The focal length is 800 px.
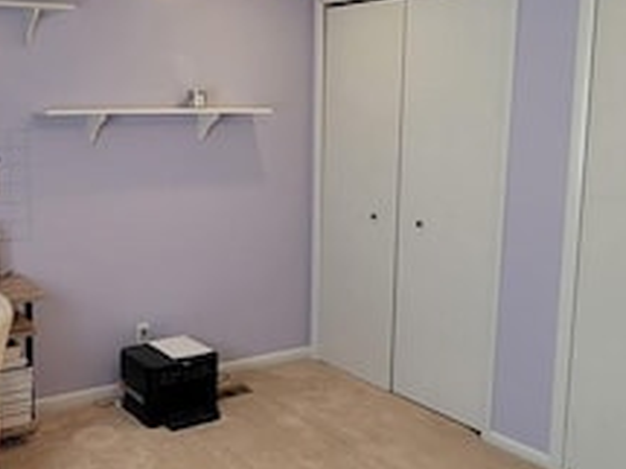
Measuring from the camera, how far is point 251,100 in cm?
420

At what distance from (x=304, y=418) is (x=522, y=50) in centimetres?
189

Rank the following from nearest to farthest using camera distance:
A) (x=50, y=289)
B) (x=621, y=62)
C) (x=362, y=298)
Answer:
(x=621, y=62) → (x=50, y=289) → (x=362, y=298)

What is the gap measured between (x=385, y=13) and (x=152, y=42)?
1.13 meters

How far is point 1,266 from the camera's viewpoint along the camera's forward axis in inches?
139

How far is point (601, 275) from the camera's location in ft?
10.5

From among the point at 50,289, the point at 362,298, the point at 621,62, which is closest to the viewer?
the point at 621,62

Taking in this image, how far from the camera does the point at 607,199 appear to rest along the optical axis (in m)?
3.15

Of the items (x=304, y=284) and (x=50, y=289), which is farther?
(x=304, y=284)

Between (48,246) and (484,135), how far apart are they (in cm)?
203

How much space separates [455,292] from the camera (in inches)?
150

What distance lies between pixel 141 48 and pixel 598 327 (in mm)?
2344

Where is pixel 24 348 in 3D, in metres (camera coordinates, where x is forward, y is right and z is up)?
(3.38, -1.28, -0.50)

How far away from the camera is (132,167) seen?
3.85 m

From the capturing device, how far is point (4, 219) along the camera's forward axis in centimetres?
349

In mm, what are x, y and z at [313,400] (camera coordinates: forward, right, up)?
(4047, -19, -834)

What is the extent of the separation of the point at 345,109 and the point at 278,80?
15.4 inches

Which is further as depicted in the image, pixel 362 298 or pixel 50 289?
pixel 362 298

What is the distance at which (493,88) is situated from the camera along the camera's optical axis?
138 inches

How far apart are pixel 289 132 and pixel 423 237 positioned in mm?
984

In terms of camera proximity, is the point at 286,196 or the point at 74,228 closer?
the point at 74,228

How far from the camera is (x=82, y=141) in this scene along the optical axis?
12.0ft

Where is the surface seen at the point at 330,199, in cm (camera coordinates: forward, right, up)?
(444, 7, 19)
